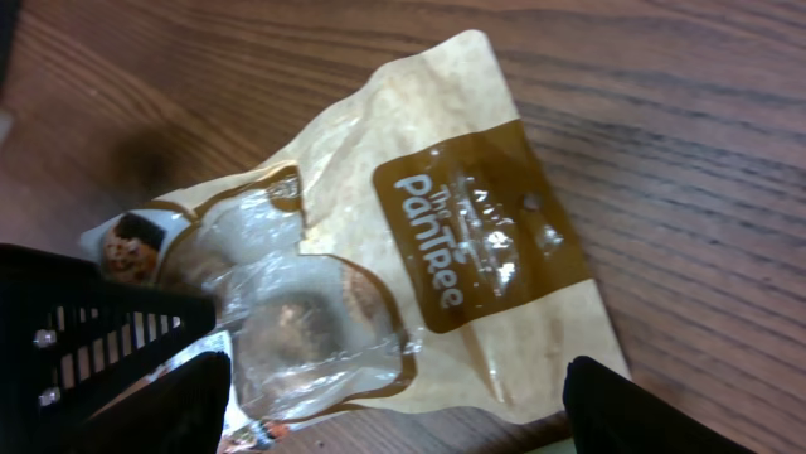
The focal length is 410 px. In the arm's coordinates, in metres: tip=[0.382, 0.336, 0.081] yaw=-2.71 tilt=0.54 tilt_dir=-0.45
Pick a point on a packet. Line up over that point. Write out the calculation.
Packet: at (382, 252)
Where the gripper would land: (466, 307)
Offset right in the picture ≈ -0.036 m
Offset up in the picture ≈ 0.022 m
Picture right, in the arm's axes = (cos(yaw), sin(yaw)) = (cos(-2.71), sin(-2.71)) = (-0.908, -0.418)
Picture up, in the arm's axes = (-sin(yaw), cos(yaw)) = (0.418, -0.908)
Move = offset right * picture right + offset up * picture up = -0.036 * (-0.908, -0.418) + 0.022 * (0.418, -0.908) = (0.042, -0.005) m
Target = tip + move = (0.382, 0.336) + (0.042, -0.005) = (0.424, 0.331) m
Distance to move = sqrt(0.042^2 + (-0.005)^2) = 0.042 m
Lined up before the move (within 0.02 m)? 0.042 >= 0.02, so no
